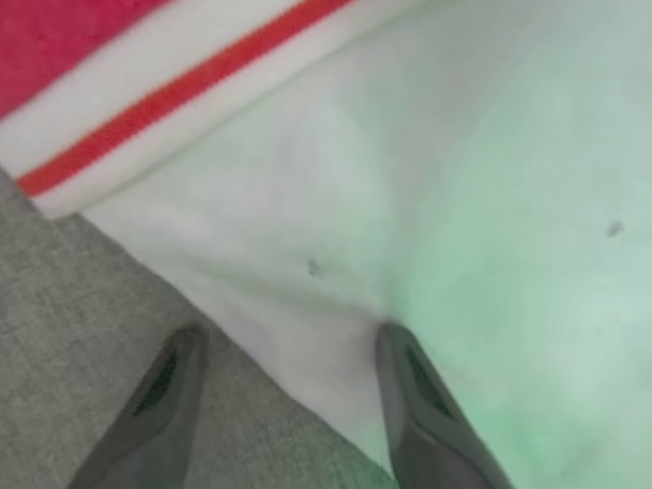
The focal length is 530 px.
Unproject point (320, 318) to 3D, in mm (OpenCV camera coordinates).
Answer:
(-1, 14, 103)

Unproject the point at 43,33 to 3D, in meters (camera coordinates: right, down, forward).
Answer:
(-0.046, -0.034, 0.082)

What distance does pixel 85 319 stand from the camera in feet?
0.304

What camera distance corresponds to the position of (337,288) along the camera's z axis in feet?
0.337

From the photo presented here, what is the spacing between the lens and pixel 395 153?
101 millimetres

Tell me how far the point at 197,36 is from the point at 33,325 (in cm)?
5.8

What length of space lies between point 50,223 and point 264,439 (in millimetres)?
57

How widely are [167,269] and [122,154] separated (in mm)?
22

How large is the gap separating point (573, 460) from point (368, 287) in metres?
0.061

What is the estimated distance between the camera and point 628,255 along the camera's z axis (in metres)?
0.114

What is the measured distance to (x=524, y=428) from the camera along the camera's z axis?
0.115 m

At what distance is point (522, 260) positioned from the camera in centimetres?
11.1

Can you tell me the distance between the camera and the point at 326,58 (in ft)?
0.317

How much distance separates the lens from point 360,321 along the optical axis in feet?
0.345

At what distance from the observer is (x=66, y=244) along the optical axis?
3.53 inches

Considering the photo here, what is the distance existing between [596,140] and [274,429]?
0.084 m

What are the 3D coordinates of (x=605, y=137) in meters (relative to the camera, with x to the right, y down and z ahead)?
(0.054, -0.021, 0.108)

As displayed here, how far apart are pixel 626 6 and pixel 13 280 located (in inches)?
4.81
